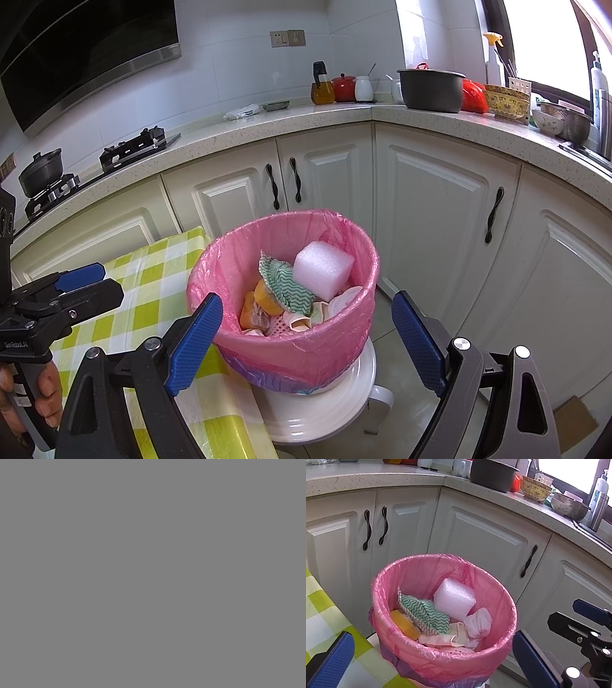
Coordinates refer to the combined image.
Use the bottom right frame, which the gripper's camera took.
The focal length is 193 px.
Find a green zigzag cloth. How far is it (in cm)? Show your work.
Pixel: (424, 612)
Opposite edges: (414, 624), (433, 603)
Apparent size = √((433 − 414)² + (624 − 603)²) = 28 px
True size ≈ 5.4 cm
Depth = focal length × true size / apparent size = 193 × 5.4 / 28 = 37.2 cm
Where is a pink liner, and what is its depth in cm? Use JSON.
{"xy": [450, 654], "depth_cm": 20.8}
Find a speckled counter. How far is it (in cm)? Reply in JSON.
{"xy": [341, 477], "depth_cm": 34.7}
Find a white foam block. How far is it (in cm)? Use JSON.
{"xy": [454, 598], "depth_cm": 35.2}
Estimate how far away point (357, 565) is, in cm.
57.5
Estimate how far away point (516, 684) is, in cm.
89.3
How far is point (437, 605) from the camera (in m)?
0.359
